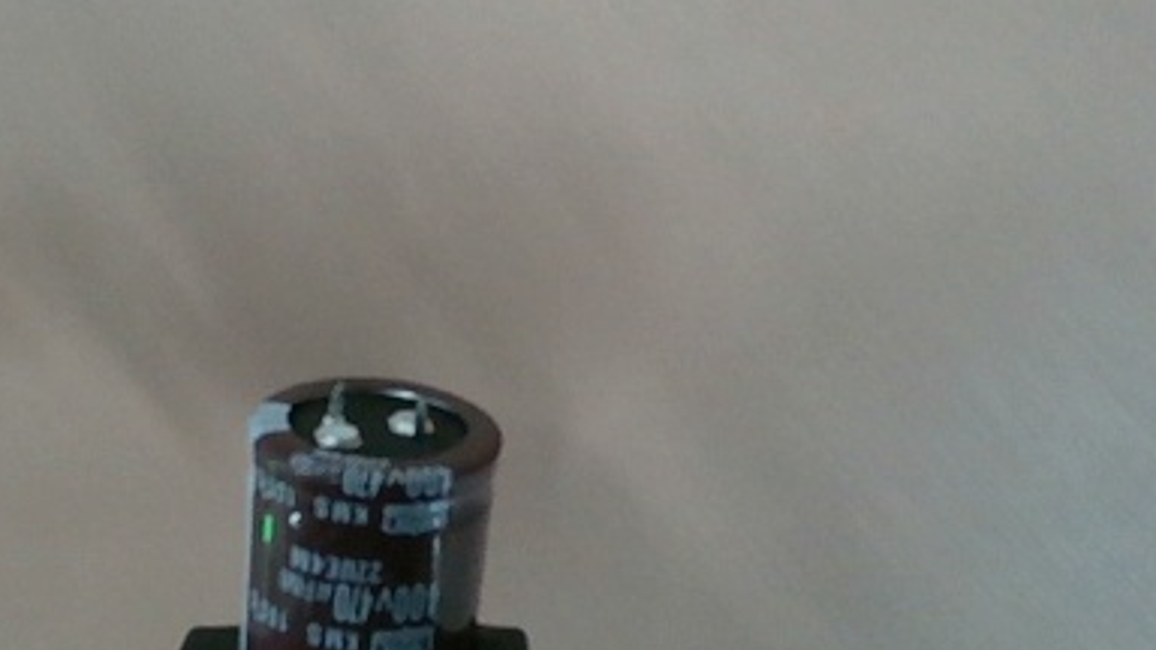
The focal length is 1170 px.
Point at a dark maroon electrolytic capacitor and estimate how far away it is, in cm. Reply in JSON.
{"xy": [371, 464], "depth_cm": 13.1}
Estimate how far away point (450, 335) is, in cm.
19.7
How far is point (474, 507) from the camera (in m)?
0.138
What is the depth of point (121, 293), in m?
0.207
